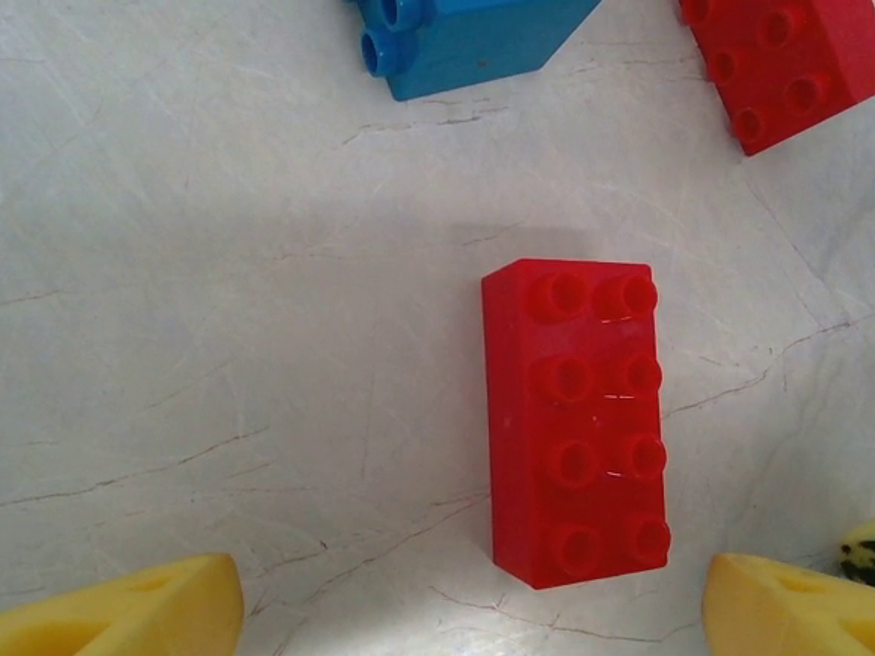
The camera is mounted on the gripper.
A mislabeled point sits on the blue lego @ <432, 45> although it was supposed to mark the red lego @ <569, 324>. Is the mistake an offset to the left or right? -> Left.
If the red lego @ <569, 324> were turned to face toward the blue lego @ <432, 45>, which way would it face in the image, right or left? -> Left.
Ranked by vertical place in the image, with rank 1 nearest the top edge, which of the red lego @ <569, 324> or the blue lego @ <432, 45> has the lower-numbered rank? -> The blue lego.
